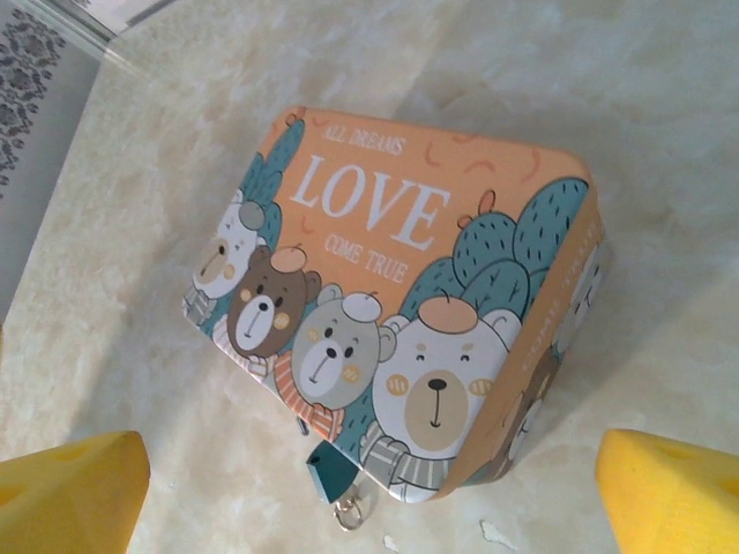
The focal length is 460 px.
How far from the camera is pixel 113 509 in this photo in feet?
0.27

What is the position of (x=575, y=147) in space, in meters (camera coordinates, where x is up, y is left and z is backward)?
(0.067, -0.103, -0.225)

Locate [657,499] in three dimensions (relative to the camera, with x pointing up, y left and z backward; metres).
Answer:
(-0.037, -0.049, -0.076)

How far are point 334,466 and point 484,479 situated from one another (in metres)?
0.07

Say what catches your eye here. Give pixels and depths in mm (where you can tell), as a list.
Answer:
- shiny silvery metal ring (349, 509)
- padlock (331, 471): 215 mm
- pale beige table (670, 139): 202 mm

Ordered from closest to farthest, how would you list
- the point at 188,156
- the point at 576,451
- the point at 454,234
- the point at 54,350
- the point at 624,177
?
the point at 454,234, the point at 576,451, the point at 624,177, the point at 188,156, the point at 54,350

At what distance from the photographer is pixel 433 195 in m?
0.17

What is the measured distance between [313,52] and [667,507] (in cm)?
39.1

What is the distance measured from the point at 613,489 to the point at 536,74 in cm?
22.9

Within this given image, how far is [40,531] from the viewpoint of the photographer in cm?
6.5

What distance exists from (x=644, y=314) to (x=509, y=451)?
0.08 meters

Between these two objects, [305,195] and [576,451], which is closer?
[576,451]

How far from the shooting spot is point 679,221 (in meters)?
0.19

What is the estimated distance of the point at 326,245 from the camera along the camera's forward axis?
0.651 feet

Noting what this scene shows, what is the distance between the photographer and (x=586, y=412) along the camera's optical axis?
0.19m

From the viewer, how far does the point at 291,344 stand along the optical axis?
0.630 feet

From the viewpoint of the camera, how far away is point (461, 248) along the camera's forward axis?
0.16 metres

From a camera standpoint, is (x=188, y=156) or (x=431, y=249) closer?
(x=431, y=249)
